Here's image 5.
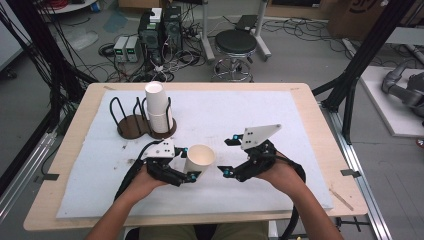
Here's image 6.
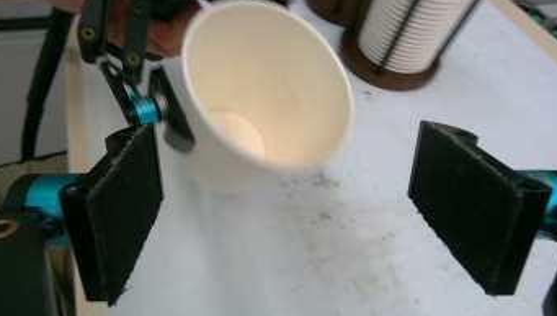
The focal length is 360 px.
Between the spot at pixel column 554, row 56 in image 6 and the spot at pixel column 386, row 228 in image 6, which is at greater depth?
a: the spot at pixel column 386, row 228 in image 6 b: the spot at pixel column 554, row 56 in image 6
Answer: b
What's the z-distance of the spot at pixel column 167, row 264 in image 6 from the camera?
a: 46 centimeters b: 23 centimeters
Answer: b
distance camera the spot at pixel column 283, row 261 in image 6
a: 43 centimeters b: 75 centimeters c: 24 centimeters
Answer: c
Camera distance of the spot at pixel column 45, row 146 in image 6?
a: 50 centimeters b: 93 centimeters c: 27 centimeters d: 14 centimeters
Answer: b
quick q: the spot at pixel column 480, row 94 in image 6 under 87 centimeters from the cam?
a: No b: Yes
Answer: b
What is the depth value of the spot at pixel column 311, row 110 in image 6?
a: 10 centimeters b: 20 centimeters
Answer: b
